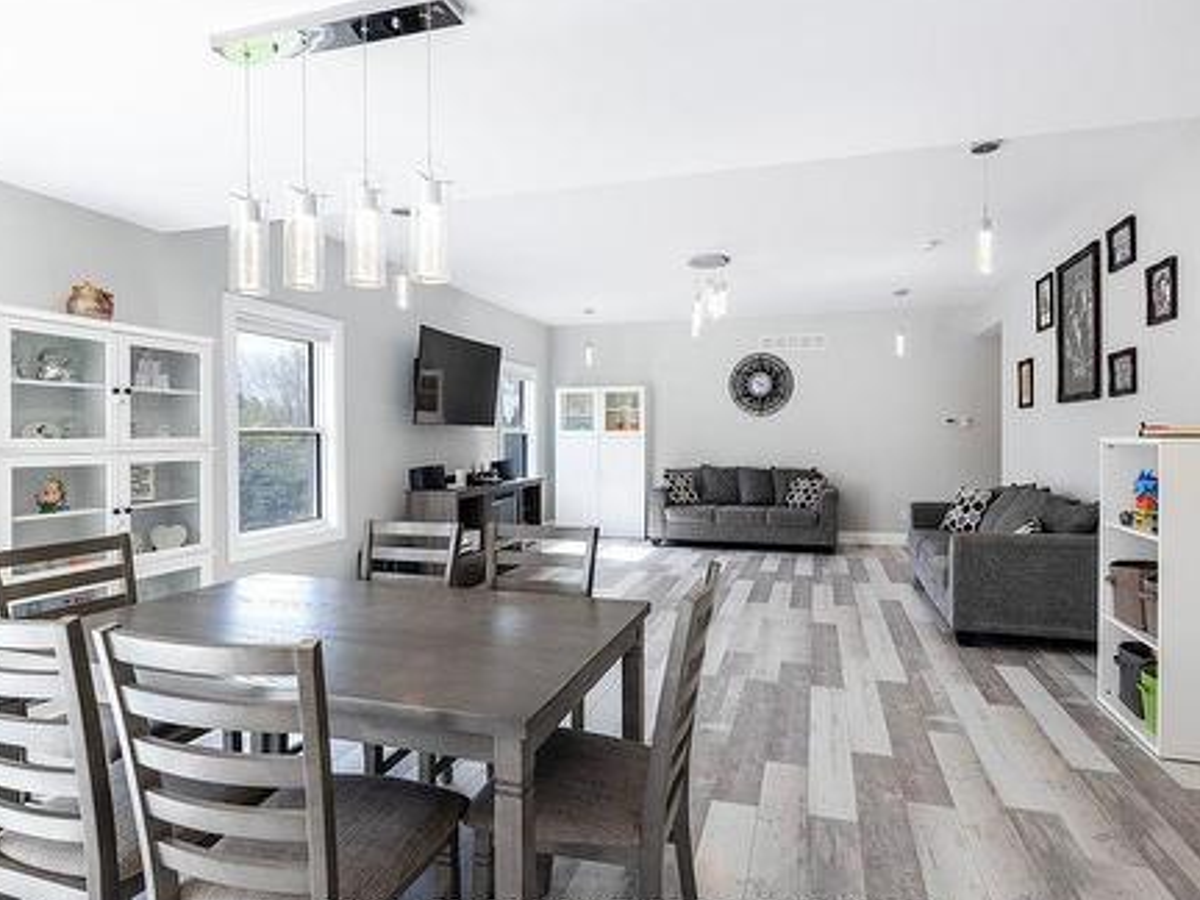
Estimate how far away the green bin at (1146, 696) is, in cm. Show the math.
Edges: (1151, 664), (1152, 735)
Actual size ≈ 28.3 cm
Apparent size = √((1152 - 1151)² + (735 - 664)²) = 71 px
Focal length ≈ 680 px
Depth = focal length · actual size / apparent size = 680 · 28.3 / 71 = 271.0 cm
